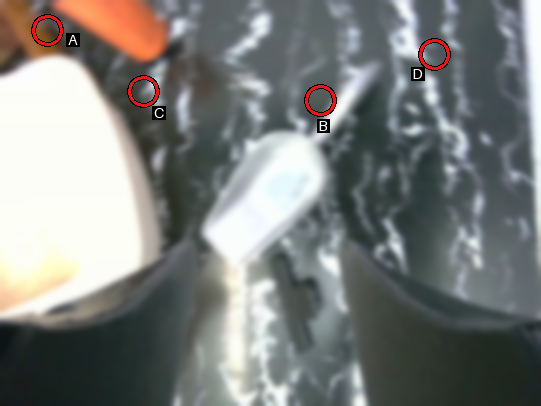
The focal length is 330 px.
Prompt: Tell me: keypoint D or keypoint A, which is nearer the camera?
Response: Keypoint D

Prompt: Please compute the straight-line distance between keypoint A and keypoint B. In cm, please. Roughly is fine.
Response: 40 centimeters

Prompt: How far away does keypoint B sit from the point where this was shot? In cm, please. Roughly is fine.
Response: 34 centimeters

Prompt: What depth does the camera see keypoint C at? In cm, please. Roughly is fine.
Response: 41 centimeters

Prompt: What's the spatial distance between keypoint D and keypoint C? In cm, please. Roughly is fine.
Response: 33 centimeters

